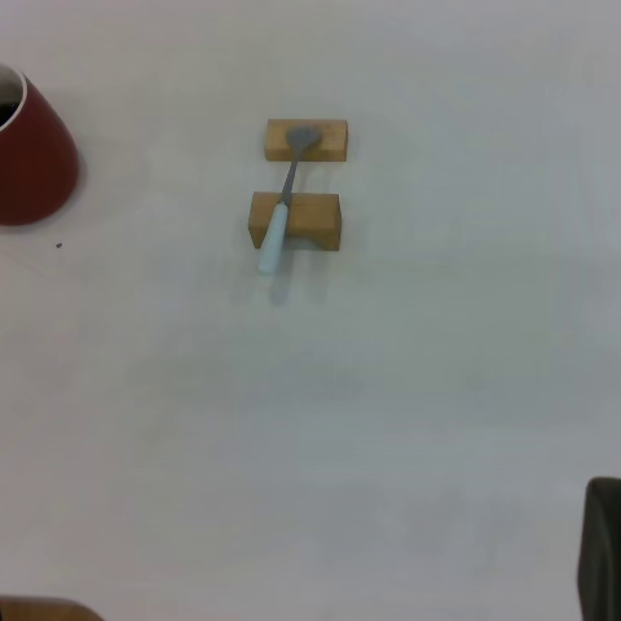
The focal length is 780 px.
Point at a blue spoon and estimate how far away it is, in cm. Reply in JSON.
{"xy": [282, 214], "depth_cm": 52.7}
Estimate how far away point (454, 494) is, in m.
0.472
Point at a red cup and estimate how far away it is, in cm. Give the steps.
Pixel: (16, 163)
Edges: (24, 75), (24, 224)
Span in pixels = 224 - 75 = 149 px
Actual span ≈ 10.6 cm
Distance from the camera = focal length × actual span / span in pixels = 780 × 10.6 / 149 = 55.5 cm
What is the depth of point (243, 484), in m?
0.479
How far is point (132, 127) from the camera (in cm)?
62.3
